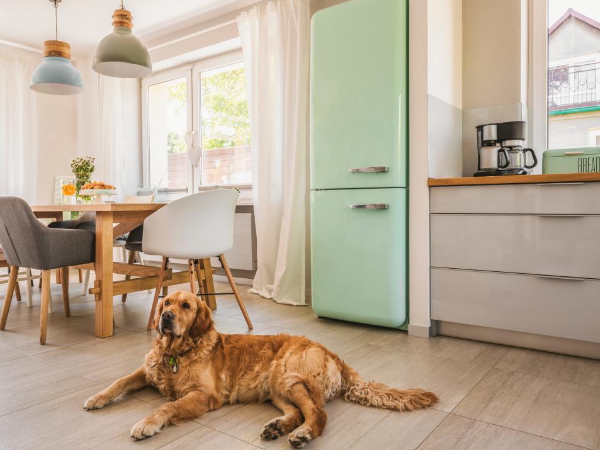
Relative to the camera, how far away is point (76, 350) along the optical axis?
230 centimetres

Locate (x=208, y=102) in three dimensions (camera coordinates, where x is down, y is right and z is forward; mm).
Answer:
(-1305, -970, 4802)

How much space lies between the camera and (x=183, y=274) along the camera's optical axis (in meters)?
3.03

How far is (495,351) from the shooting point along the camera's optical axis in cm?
224

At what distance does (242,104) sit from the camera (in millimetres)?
4509

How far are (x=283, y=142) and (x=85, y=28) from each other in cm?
272

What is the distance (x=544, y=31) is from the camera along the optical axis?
2.74 meters

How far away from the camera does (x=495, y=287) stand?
2.29 metres

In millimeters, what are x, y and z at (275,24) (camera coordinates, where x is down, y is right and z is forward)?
(-1619, -198, 3654)

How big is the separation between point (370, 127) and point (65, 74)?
2.34m

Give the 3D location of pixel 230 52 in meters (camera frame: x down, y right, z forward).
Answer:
(-1.75, -0.71, 4.58)

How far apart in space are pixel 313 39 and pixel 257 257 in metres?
1.78

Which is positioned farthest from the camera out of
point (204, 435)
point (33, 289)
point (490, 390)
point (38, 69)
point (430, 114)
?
point (33, 289)

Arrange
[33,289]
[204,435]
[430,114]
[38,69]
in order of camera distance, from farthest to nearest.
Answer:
1. [33,289]
2. [38,69]
3. [430,114]
4. [204,435]

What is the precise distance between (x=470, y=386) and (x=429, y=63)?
168 centimetres

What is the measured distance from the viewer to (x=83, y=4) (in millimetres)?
4108

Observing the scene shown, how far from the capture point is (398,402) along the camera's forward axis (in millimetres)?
1554

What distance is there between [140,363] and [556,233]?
80.3 inches

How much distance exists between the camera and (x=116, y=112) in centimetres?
523

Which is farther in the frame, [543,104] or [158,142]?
[158,142]

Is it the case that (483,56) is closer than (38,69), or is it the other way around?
(483,56)

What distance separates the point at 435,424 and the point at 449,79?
6.64ft

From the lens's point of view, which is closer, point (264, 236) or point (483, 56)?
point (483, 56)
